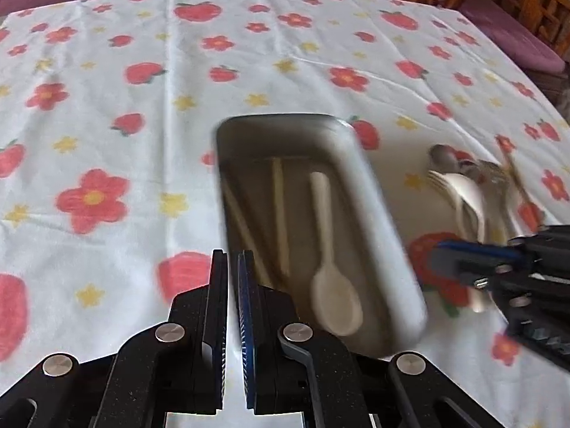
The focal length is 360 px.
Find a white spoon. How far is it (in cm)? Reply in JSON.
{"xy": [337, 306], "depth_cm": 23.8}
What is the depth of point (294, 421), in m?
0.194
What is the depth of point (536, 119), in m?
0.435
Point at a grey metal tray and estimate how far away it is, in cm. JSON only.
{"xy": [307, 141], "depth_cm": 32.6}
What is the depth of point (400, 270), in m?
0.223
